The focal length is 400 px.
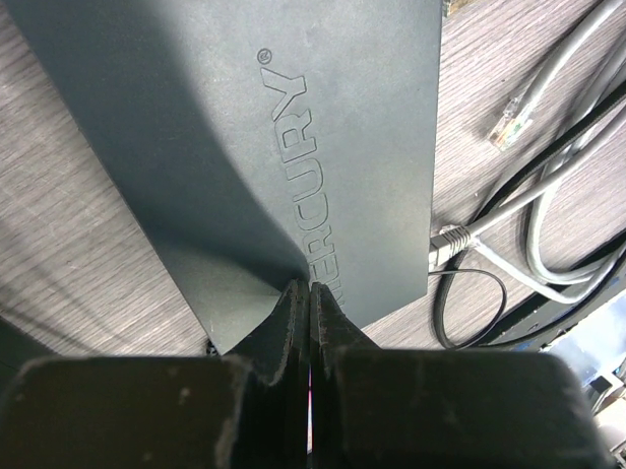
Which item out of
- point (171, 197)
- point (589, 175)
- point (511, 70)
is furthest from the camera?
point (589, 175)

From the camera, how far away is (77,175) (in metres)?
0.119

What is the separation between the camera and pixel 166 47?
8.4 centimetres

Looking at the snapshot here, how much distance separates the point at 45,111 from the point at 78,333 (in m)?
0.088

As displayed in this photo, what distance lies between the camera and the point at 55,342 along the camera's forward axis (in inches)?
5.94

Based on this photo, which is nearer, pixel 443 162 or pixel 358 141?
pixel 358 141

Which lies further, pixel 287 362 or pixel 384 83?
pixel 384 83

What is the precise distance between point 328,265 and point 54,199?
0.092m

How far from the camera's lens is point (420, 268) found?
0.179 metres

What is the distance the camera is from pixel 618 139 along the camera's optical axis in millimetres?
251

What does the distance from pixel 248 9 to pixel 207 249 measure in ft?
0.219

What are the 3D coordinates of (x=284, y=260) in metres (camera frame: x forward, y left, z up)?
(0.139, 0.010, -0.009)

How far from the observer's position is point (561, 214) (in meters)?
0.278

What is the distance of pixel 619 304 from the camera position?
49.0 cm

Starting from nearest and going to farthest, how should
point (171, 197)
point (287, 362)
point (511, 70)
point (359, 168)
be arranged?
1. point (287, 362)
2. point (171, 197)
3. point (359, 168)
4. point (511, 70)

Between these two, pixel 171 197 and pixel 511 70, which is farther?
pixel 511 70

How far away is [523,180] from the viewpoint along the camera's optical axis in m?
0.210

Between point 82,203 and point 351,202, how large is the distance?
0.085 metres

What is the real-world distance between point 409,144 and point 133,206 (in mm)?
85

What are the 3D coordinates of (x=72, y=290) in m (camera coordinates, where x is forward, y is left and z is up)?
(0.141, 0.085, -0.020)

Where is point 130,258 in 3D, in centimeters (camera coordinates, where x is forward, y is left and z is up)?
(14.4, 6.6, -0.9)

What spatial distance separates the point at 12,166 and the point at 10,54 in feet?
0.099

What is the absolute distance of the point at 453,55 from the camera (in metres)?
0.154
